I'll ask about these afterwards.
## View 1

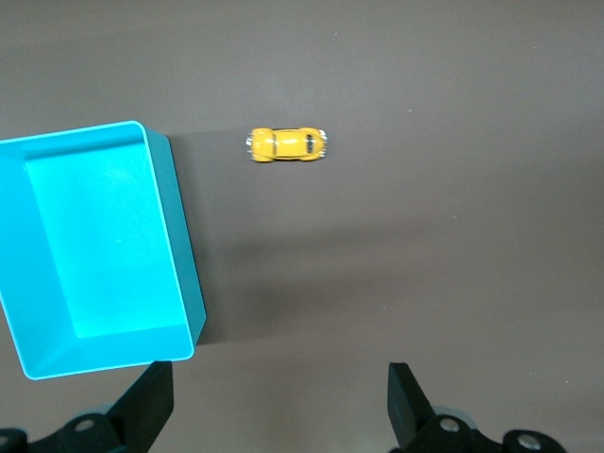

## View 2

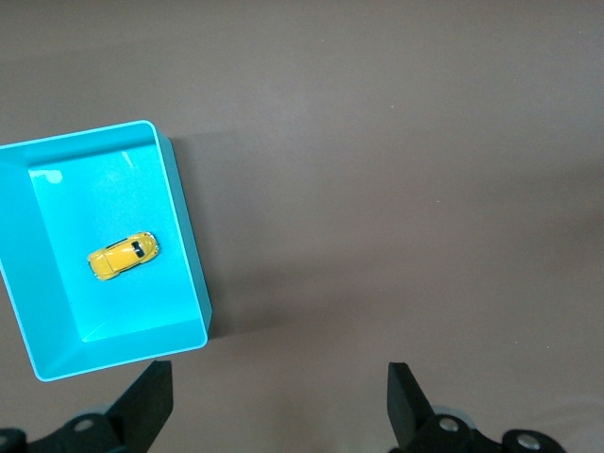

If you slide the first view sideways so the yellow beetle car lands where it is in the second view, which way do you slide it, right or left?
left
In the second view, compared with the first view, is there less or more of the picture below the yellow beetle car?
less
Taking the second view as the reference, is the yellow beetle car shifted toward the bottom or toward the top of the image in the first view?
toward the top
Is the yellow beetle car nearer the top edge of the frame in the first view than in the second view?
yes
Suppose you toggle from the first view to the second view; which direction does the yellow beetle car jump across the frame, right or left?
left
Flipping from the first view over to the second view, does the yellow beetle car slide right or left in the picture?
left
